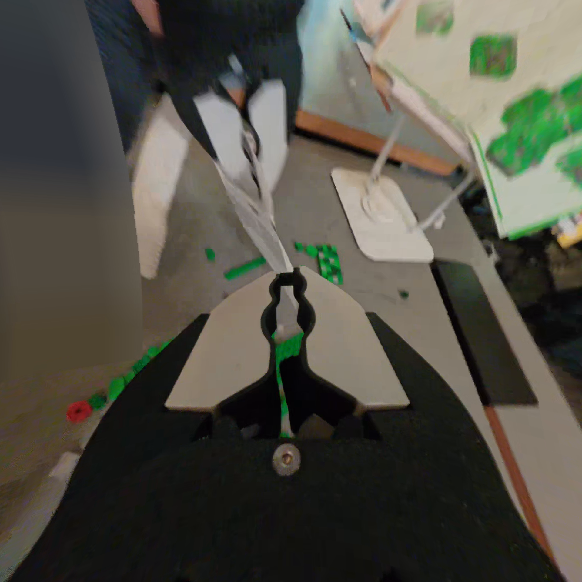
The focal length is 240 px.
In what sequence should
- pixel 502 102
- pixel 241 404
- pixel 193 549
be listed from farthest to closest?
pixel 502 102 → pixel 241 404 → pixel 193 549

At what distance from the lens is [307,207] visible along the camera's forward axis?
42.2cm

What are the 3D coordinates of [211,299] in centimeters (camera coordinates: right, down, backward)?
(-9.4, 1.1, -28.8)

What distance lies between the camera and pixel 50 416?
0.646 ft

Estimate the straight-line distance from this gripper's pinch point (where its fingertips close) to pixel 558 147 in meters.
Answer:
0.322

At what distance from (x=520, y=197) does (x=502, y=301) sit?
0.857 ft

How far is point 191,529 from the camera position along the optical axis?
0.135 ft

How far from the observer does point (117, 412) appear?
0.062 m

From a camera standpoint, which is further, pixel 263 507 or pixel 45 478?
pixel 45 478

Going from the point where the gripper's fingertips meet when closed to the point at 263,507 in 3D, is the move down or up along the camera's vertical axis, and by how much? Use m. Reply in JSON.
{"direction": "down", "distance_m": 0.048}

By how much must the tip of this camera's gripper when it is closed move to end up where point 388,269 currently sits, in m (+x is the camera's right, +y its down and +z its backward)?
(0.164, -0.026, -0.263)

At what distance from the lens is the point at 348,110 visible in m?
0.555

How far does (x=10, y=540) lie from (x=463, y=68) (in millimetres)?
611

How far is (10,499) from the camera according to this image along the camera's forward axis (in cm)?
17.0

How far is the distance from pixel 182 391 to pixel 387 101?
86.6cm

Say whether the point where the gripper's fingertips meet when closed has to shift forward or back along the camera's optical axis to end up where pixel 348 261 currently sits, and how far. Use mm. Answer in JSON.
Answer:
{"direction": "forward", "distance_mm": 245}

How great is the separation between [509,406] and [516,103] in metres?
0.374

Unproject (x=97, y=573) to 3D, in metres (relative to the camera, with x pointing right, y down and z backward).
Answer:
(-0.029, 0.043, -0.037)

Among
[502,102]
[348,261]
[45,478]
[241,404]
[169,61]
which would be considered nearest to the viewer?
[241,404]

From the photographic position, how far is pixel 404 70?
341 millimetres

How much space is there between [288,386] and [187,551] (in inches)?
9.01

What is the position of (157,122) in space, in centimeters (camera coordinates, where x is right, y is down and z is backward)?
(-11.7, -14.7, -21.3)

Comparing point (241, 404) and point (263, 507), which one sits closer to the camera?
point (263, 507)

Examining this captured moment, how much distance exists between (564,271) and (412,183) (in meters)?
2.563

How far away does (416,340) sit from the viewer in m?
0.351

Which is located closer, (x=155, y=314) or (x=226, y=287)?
(x=155, y=314)

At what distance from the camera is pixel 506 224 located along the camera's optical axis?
0.291 m
